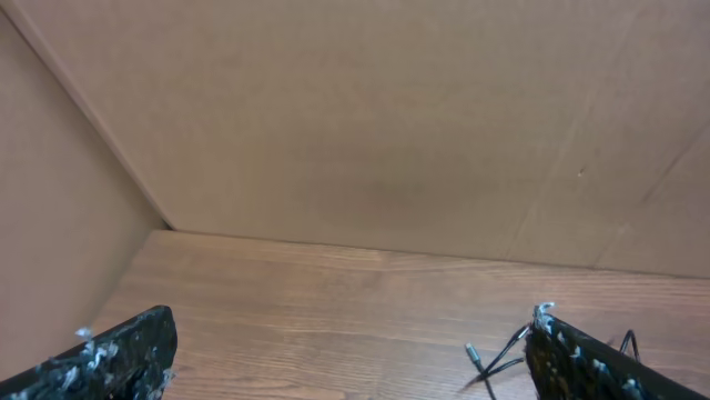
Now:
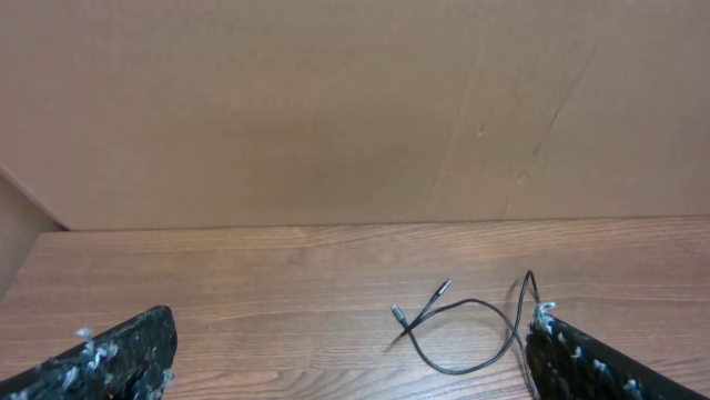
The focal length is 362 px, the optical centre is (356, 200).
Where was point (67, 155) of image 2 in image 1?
[183, 164]
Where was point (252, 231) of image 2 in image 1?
[331, 250]
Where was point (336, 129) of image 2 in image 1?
[427, 159]
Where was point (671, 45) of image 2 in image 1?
out of view
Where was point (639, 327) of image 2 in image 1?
out of view
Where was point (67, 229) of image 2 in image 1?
[172, 228]
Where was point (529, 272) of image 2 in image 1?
[630, 332]
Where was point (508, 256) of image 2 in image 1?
[602, 309]
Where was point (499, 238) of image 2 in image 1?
[592, 288]
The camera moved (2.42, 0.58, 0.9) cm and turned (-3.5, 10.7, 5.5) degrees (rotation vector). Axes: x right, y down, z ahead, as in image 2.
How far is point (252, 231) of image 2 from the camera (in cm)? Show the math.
In image 1: (331, 250)
Lens distortion: small
Corrected for the turn = (331, 250) rotated by (3.5, -10.7, -5.5) degrees = (266, 234)
Parallax in x = 266 - 252 = 14 px
Pixels from centre = 266 - 356 = -90 px
Depth = (focal length * move right - pixels from centre * move ahead) / parallax = (362 * 2.42 - (-90) * 0.9) / 14 = (876.04 - (-81)) / 14 = 957.04 / 14 = 68.4 cm
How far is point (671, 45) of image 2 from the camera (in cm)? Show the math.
In image 1: out of view, so can't triangulate
Depth by eye ≈ 41.9 cm
